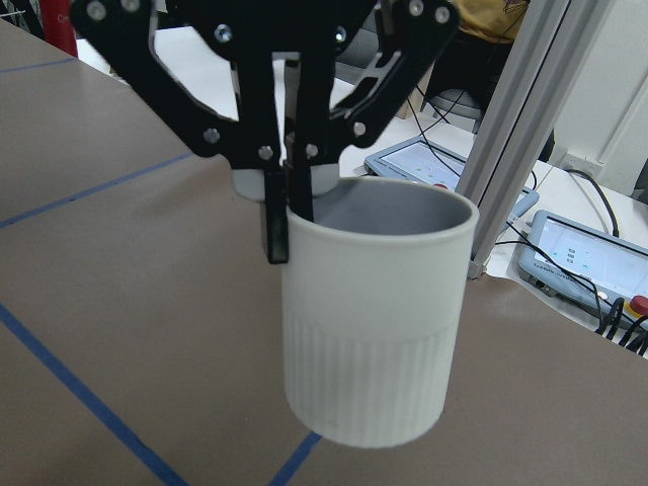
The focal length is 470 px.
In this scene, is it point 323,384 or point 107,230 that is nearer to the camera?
point 323,384

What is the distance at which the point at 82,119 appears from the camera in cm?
70.7

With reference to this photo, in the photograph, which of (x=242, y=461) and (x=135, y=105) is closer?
(x=242, y=461)

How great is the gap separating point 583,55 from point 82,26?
0.412 m

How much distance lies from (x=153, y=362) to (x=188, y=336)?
39mm

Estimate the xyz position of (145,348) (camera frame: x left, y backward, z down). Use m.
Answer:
(0.156, -0.406, 0.093)

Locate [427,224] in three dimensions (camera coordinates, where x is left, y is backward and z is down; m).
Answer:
(-0.045, -0.207, -0.008)

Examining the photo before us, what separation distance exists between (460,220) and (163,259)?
0.383 meters

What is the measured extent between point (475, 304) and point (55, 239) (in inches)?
18.13

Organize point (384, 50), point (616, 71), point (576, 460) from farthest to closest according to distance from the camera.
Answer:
point (616, 71) > point (576, 460) > point (384, 50)

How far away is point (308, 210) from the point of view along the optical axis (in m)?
0.176

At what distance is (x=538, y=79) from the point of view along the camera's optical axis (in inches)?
16.83

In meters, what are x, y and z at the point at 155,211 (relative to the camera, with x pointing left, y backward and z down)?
(0.204, -0.563, -0.037)

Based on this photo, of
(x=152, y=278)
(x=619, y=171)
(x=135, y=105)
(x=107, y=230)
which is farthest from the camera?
(x=619, y=171)

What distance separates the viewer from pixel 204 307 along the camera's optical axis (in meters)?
0.455

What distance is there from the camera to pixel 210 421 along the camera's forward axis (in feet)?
1.195

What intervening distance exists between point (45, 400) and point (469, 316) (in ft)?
1.318

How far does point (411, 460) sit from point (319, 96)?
0.311 meters

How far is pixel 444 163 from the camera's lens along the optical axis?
3.191 feet

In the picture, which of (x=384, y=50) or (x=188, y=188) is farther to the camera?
(x=188, y=188)

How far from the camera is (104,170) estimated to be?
61.0 centimetres

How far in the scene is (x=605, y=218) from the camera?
0.962 m

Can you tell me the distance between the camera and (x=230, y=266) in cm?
50.8
